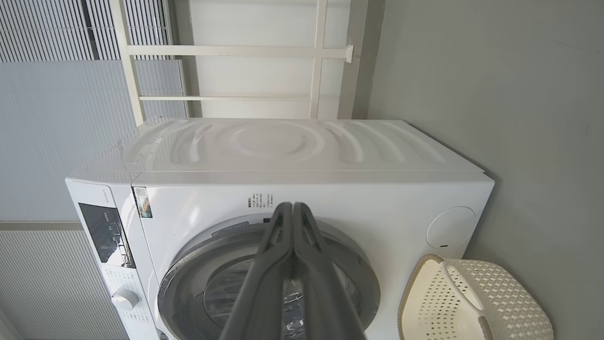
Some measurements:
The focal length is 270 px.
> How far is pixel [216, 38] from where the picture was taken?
Approx. 108.1 cm
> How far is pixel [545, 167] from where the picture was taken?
Approx. 43.8 cm
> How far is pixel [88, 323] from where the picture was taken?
Approx. 183.0 cm
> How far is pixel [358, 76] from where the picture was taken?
Approx. 109.9 cm
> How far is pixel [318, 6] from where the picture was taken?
Approx. 103.7 cm
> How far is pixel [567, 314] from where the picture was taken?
Approx. 40.1 cm
